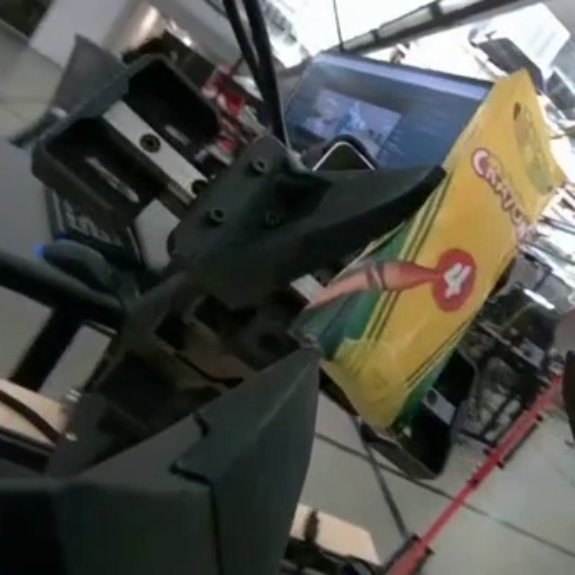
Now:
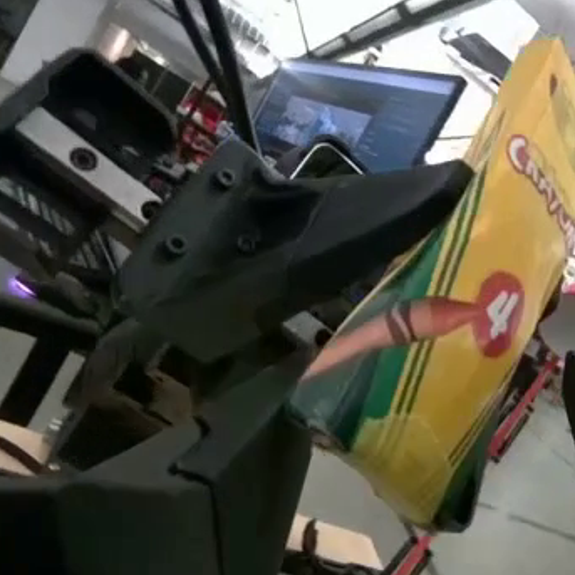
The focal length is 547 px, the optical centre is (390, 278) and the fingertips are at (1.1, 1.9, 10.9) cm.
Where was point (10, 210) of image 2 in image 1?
[93, 180]
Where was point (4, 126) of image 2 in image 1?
[94, 114]
